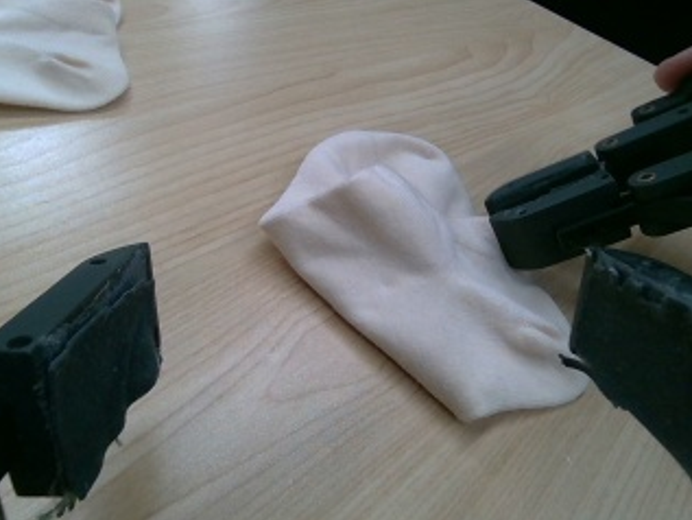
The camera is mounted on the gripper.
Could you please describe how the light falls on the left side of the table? A soft, pale glare reflects off the surface there.
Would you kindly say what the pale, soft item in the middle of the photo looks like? A pale pink sock
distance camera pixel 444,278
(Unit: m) roughly 0.148 m
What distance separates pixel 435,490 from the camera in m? roughly 0.120 m
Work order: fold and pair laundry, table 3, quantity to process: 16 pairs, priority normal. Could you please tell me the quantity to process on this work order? 16 pairs
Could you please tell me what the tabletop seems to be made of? It seems to be made of light wood or a wood-look laminate.
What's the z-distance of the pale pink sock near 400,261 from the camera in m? roughly 0.147 m
